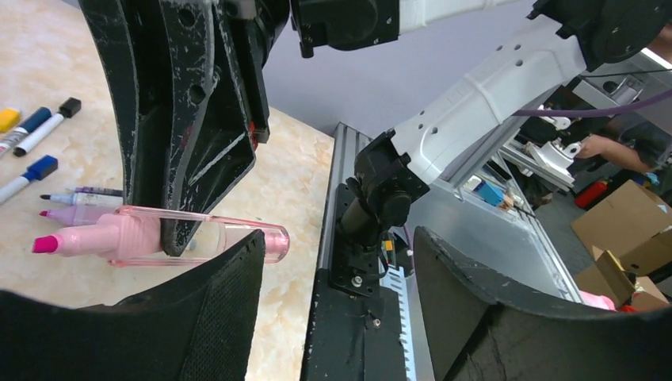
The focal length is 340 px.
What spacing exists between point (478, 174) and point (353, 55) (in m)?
0.46

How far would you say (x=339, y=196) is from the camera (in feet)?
1.73

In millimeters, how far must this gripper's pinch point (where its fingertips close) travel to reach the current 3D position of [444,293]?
57

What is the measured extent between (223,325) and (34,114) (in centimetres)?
41.8

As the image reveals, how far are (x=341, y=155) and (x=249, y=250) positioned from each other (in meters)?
0.53

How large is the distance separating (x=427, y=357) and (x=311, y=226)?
0.22 meters

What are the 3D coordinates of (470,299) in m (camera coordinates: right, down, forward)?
(0.032, 0.027, 0.084)

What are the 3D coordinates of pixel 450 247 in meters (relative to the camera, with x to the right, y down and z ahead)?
(0.038, 0.020, 0.118)

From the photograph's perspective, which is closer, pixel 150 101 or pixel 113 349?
pixel 113 349

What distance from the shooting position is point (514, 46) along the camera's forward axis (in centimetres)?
33.8

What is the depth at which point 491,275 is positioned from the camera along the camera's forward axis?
3.66 inches

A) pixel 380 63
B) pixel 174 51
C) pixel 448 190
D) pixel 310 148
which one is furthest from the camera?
pixel 448 190

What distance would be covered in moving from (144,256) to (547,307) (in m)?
0.16

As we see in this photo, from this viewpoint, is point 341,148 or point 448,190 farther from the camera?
point 448,190

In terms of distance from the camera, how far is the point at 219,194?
0.660ft

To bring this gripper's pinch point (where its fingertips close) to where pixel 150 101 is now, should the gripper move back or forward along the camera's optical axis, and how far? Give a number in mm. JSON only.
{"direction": "forward", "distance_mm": 23}

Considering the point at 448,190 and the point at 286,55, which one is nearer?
the point at 286,55

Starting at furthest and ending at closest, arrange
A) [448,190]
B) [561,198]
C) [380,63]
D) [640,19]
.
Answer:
[561,198] → [448,190] → [380,63] → [640,19]

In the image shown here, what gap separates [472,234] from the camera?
0.67 m

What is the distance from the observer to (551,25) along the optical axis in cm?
31.6

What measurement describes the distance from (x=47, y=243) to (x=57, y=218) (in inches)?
9.71

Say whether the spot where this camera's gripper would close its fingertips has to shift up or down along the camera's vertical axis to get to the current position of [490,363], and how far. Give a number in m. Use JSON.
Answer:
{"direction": "down", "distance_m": 0.017}

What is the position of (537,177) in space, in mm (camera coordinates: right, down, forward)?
(723, -48, 1254)

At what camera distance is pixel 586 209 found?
12.855 feet

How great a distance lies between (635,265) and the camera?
123.66 inches

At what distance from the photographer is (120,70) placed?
0.16 metres

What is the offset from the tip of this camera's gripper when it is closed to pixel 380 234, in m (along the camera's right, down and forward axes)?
(0.052, 0.039, 0.303)
